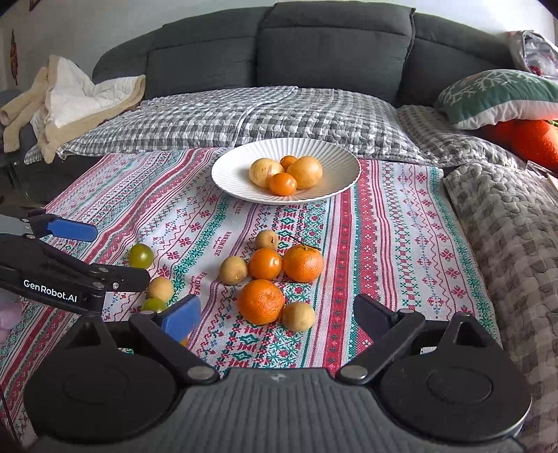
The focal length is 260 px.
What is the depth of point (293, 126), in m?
0.47
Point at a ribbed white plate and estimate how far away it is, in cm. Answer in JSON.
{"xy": [230, 174], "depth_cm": 36.6}
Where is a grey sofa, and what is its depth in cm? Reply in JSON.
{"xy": [331, 45], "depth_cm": 71.7}
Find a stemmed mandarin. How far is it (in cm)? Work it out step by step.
Location: (302, 262)
Edges: (282, 263), (323, 263)
Size in the image = 323 - 282 = 41 px
True size ≈ 3.8 cm
Distance from the camera = focal length × true size / size in the image = 260 × 3.8 / 41 = 24.1 cm
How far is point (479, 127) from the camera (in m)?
0.39
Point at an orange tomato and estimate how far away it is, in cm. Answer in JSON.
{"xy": [265, 264], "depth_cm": 23.3}
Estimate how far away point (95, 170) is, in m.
0.52
